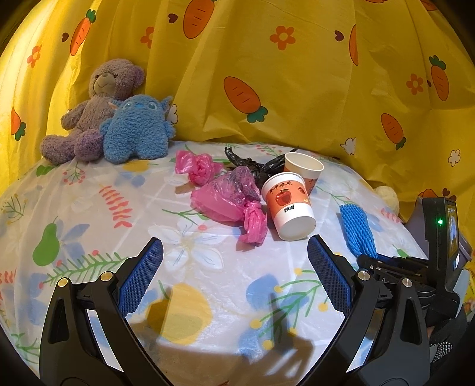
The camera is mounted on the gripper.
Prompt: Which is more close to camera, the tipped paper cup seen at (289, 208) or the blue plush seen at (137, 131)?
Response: the tipped paper cup

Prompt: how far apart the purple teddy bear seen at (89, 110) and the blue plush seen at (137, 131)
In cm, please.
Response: 24 cm

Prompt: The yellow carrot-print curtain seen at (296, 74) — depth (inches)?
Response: 15 in

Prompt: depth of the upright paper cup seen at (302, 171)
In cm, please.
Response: 26 cm

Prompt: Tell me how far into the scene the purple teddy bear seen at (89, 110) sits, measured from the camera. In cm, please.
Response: 37 cm

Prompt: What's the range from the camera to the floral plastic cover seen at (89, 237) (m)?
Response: 0.18 m

